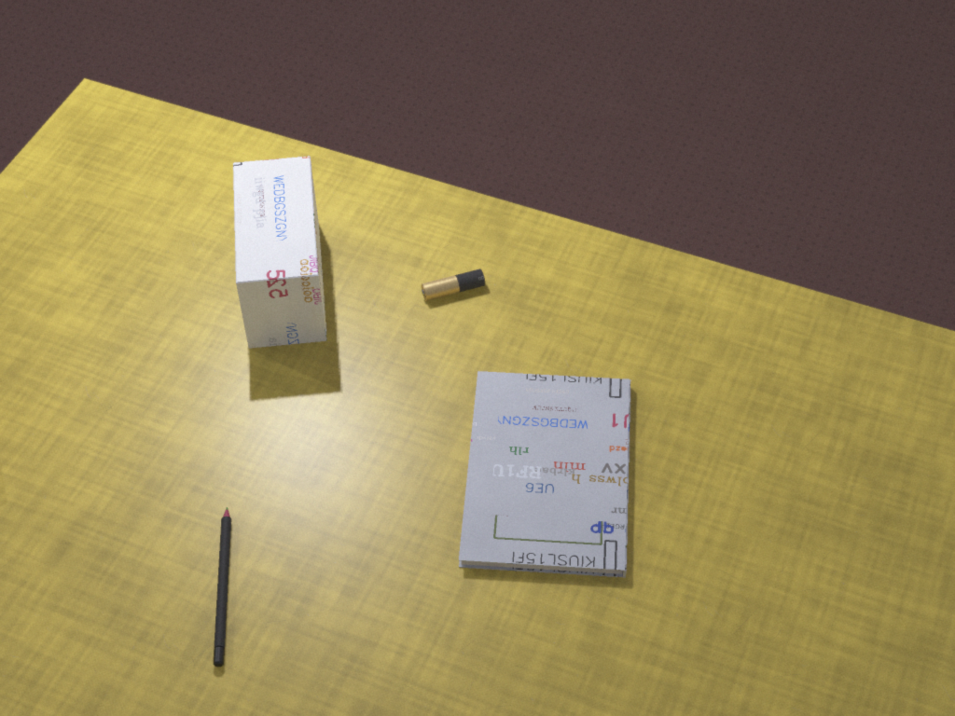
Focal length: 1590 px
Looking through the camera, the box at (278, 253) is about 121 cm away.
Looking through the camera, the surface at (488, 482) is about 115 cm away.
The surface at (767, 367) lies at roughly 123 cm from the camera.
From the lens, the surface at (301, 301) is about 121 cm away.
